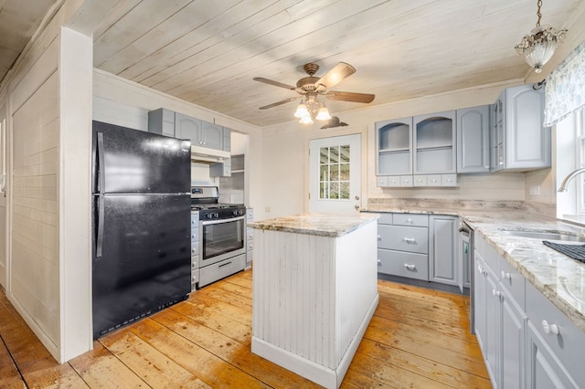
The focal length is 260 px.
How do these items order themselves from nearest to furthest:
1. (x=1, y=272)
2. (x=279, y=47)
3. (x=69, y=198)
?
1. (x=69, y=198)
2. (x=279, y=47)
3. (x=1, y=272)

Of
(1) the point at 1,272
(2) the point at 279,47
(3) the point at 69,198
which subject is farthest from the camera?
(1) the point at 1,272

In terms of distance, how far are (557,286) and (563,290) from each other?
0.04m

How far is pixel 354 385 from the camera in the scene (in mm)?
1520

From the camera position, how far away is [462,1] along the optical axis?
170 centimetres

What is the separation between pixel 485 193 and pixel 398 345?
2256mm

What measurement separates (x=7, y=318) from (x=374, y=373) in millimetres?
3098

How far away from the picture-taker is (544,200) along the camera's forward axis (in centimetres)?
237

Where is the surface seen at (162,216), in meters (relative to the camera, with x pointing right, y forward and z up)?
(-1.20, 2.38, -0.21)

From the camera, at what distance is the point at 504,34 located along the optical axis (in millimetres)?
2031

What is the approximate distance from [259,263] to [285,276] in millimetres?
214

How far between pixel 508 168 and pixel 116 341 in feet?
11.9

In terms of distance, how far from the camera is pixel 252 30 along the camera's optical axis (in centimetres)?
201

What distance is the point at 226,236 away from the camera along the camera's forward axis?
3320 millimetres

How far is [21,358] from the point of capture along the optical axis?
5.75ft

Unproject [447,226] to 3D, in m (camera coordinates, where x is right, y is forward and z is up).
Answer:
(1.72, 2.85, -0.35)

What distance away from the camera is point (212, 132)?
11.4ft

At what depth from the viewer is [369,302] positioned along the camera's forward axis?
89.1 inches

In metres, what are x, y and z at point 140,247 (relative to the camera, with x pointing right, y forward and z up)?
(-1.29, 2.19, -0.45)

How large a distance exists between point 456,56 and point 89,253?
3446 millimetres

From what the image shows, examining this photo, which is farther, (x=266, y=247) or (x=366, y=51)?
(x=366, y=51)

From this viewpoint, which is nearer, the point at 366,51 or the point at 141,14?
the point at 141,14

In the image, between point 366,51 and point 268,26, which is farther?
point 366,51
